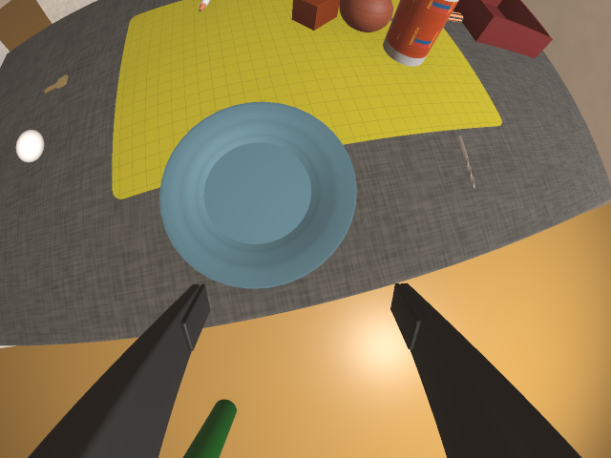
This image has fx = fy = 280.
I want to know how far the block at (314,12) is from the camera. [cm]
It's 26.4cm away.

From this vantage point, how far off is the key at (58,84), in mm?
I'd estimate 252mm.

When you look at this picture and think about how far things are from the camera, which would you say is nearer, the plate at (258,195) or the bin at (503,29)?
the plate

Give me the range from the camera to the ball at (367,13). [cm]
The ball at (367,13) sits about 25.1cm away.

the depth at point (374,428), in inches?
37.5in, roughly.

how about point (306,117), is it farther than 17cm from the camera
Yes.

